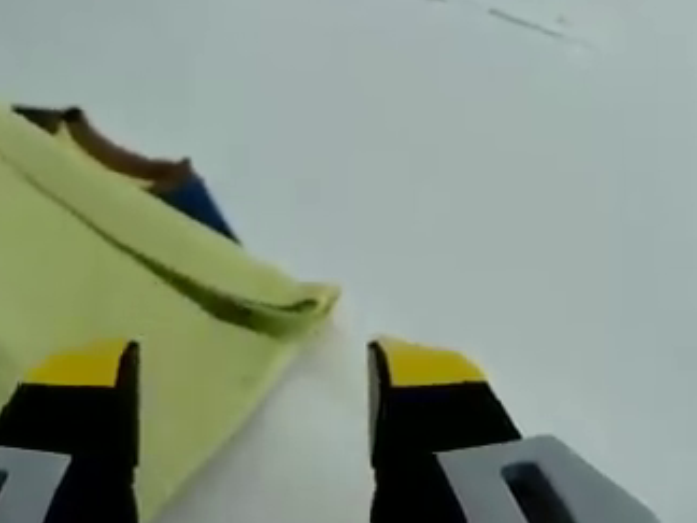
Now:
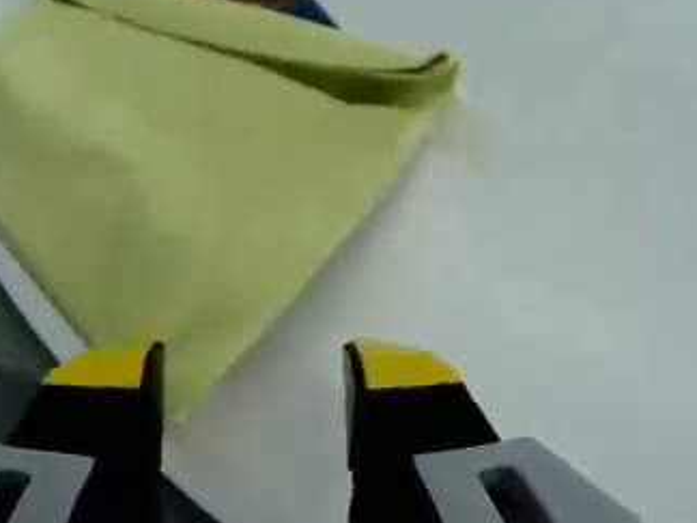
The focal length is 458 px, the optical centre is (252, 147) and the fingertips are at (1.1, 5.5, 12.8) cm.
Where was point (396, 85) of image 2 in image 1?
[266, 316]
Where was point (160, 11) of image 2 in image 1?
[60, 174]
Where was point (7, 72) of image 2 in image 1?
out of view
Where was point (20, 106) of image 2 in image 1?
out of view
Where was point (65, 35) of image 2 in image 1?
out of view
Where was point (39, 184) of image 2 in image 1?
out of view
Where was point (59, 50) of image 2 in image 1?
out of view
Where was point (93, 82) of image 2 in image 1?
out of view
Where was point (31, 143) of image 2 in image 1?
out of view
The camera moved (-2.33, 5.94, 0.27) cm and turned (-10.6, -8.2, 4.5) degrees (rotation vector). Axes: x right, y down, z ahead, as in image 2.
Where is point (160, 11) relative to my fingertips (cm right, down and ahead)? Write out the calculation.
In image 1: (60, 174)
Lens distortion: too large to triangulate
Estimated depth ≈ 27.9 cm
Right of the camera ≈ -5.9 cm
Down from the camera ≈ -8.6 cm
From the fingertips = (right, down, depth) - fingertips = (-5.9, -8.6, 27.9) - (1.1, 5.5, 12.8) = (-7.0, -14.1, 15.1) cm
Between the fingers? no
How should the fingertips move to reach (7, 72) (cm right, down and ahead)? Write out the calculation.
In image 1: out of view, so can't triangulate
Estimated depth ≈ 28.3 cm
Right of the camera ≈ -17.0 cm
Down from the camera ≈ -5.2 cm
From the fingertips = (right, down, depth) - fingertips = (-17.0, -5.2, 28.3) - (1.1, 5.5, 12.8) = (-18.1, -10.7, 15.5) cm
Between the fingers? no
